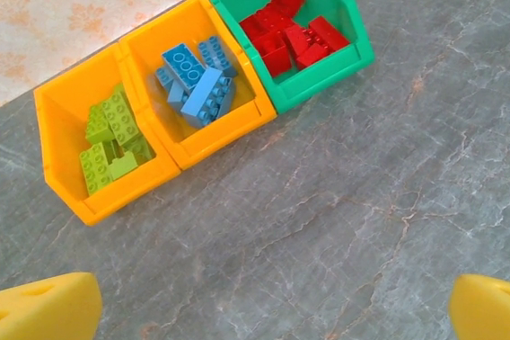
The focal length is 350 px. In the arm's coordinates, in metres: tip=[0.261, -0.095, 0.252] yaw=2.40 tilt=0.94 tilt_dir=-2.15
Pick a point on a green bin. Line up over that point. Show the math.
Green bin: pixel (323, 86)
Going straight down, the gripper lands at: (340, 324)
Gap right in the picture ≈ 0.006 m (measured in the arm's xy plane; from this camera angle, the point appears left of the landing spot)
Gap up in the picture ≈ 0.232 m
Picture right, in the arm's axes = (cos(yaw), sin(yaw)) = (cos(2.40), sin(2.40)) = (-0.737, 0.675)
Picture up, in the arm's axes = (-sin(yaw), cos(yaw)) = (-0.675, -0.737)
Move = gap right × picture right + gap up × picture up = 0.006 × (-0.737, 0.675) + 0.232 × (-0.675, -0.737) = (-0.161, -0.167) m
Target = tip + move = (0.261, -0.095) + (-0.161, -0.167) = (0.100, -0.262) m
Distance to move = √((-0.161)² + (-0.167)²) = 0.232 m
Lined up before the move (within 0.02 m)? 0.232 ≥ 0.02, so no
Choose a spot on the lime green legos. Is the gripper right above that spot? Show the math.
Lime green legos: pixel (111, 137)
Going straight down, the gripper lands at: (340, 324)
Gap right in the picture ≈ -0.259 m
Gap up in the picture ≈ 0.213 m
Picture right, in the arm's axes = (cos(yaw), sin(yaw)) = (cos(2.40), sin(2.40)) = (-0.737, 0.675)
Picture up, in the arm's axes = (-sin(yaw), cos(yaw)) = (-0.675, -0.737)
Move = gap right × picture right + gap up × picture up = -0.259 × (-0.737, 0.675) + 0.213 × (-0.675, -0.737) = (0.047, -0.332) m
Target = tip + move = (0.261, -0.095) + (0.047, -0.332) = (0.308, -0.427) m
Distance to move = √(0.047² + (-0.332)²) = 0.335 m
Lined up (within 0.02 m)? 0.335 ≥ 0.02, so no
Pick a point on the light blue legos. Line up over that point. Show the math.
Light blue legos: pixel (197, 83)
Going straight down, the gripper lands at: (340, 324)
Gap right in the picture ≈ -0.134 m
Gap up in the picture ≈ 0.250 m
Picture right, in the arm's axes = (cos(yaw), sin(yaw)) = (cos(2.40), sin(2.40)) = (-0.737, 0.675)
Picture up, in the arm's axes = (-sin(yaw), cos(yaw)) = (-0.675, -0.737)
Move = gap right × picture right + gap up × picture up = -0.134 × (-0.737, 0.675) + 0.250 × (-0.675, -0.737) = (-0.070, -0.275) m
Target = tip + move = (0.261, -0.095) + (-0.070, -0.275) = (0.191, -0.370) m
Distance to move = √((-0.070)² + (-0.275)²) = 0.284 m
Lined up before the move (within 0.02 m)? 0.284 ≥ 0.02, so no
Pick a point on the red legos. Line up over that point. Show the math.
Red legos: pixel (286, 29)
Going straight down, the gripper lands at: (340, 324)
Gap right in the picture ≈ -0.030 m
Gap up in the picture ≈ 0.317 m
Picture right, in the arm's axes = (cos(yaw), sin(yaw)) = (cos(2.40), sin(2.40)) = (-0.737, 0.675)
Picture up, in the arm's axes = (-sin(yaw), cos(yaw)) = (-0.675, -0.737)
Move = gap right × picture right + gap up × picture up = -0.030 × (-0.737, 0.675) + 0.317 × (-0.675, -0.737) = (-0.192, -0.254) m
Target = tip + move = (0.261, -0.095) + (-0.192, -0.254) = (0.069, -0.349) m
Distance to move = √((-0.192)² + (-0.254)²) = 0.318 m
Lined up before the move (within 0.02 m)? 0.318 ≥ 0.02, so no
